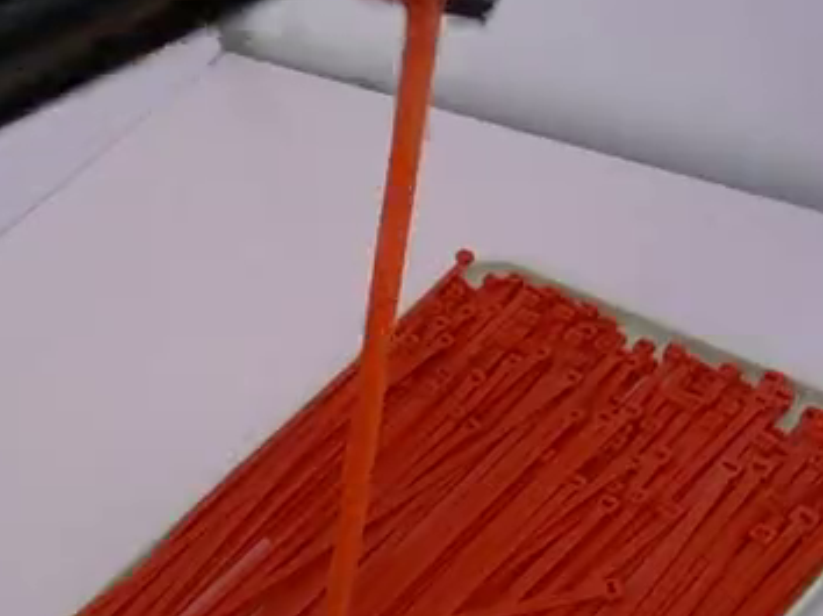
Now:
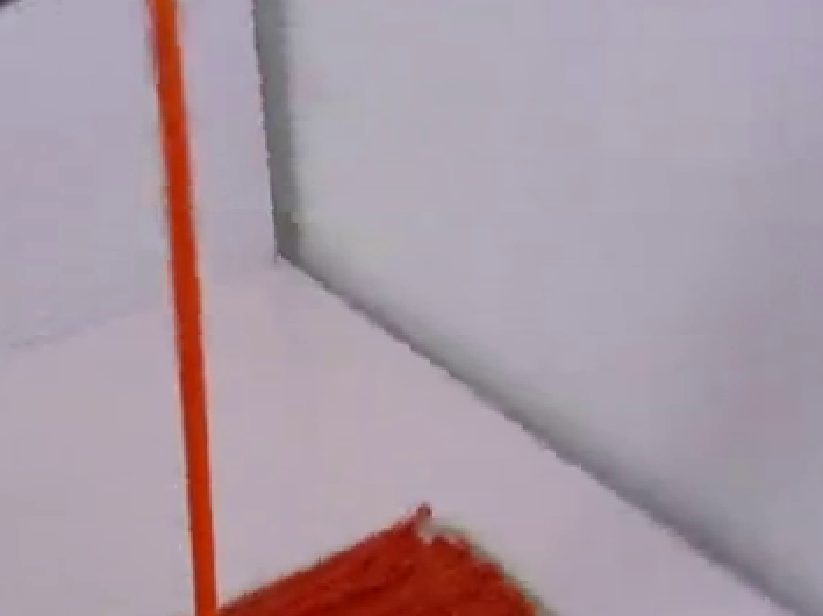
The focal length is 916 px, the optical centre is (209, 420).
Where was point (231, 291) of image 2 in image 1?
[188, 106]
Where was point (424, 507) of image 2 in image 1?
[463, 253]
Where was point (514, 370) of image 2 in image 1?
[515, 79]
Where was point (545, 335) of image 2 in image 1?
[539, 26]
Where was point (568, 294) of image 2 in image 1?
out of view
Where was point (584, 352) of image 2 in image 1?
[588, 27]
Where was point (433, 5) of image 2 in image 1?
out of view
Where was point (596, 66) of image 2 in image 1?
out of view
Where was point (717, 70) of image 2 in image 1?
out of view
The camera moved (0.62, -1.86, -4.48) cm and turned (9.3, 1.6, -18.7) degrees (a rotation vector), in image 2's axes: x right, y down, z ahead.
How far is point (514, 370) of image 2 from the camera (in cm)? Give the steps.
Match in image 1: (515, 79)
Lens distortion: small
Without the rotation = (515, 79) rotated by (-9.3, -1.6, 18.7) degrees = (542, 345)
Parallax in x = 542 − 514 = 28 px
Pixels from centre = 542 − 209 = 333 px
Depth = (focal length × move right − pixels from centre × move ahead) ÷ parallax = (916 × 0.62 − 333 × (-4.48)) ÷ 28 = (567.92 − (-1491.84)) ÷ 28 = 2059.76 ÷ 28 = 73.6 cm
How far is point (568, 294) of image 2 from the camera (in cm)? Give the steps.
Match in image 1: out of view, so can't triangulate
Depth ≈ 64.2 cm
